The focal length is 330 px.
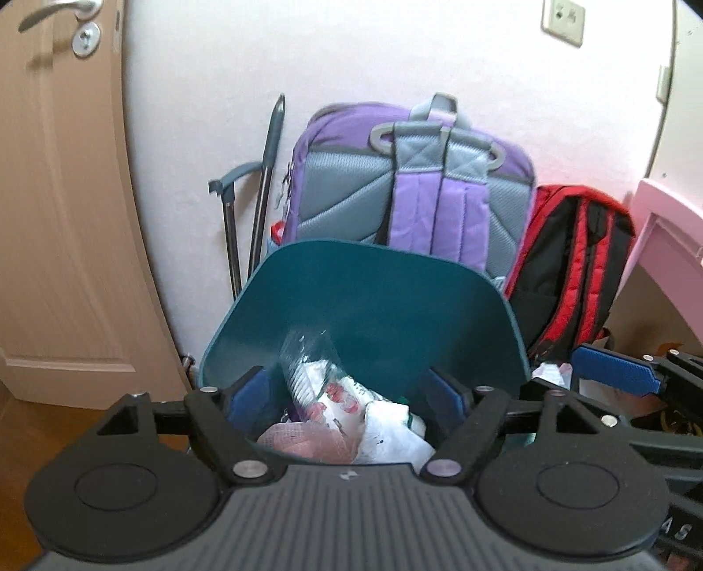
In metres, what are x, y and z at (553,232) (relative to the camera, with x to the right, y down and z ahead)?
(0.338, -0.091, 0.475)

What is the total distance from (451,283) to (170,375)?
0.71 meters

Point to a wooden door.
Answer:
(51, 219)

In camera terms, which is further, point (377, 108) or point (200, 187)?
point (200, 187)

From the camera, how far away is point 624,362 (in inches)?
4.92

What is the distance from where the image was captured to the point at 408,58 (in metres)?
0.41

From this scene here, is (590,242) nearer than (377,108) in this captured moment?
No

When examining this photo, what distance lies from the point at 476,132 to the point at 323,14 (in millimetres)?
299

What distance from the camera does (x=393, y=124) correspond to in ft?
1.01

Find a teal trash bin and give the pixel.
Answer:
(364, 307)

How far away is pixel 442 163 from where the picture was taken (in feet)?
1.07

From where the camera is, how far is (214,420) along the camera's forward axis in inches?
3.05

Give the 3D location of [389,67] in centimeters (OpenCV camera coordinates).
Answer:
(5.7, -32.9, 41.7)

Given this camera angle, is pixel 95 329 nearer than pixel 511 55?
No

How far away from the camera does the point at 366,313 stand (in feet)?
1.22

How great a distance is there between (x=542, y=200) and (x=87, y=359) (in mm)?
1064

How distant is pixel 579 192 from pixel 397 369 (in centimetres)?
41.0

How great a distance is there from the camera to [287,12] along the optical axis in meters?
0.36

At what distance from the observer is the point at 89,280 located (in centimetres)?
51.3
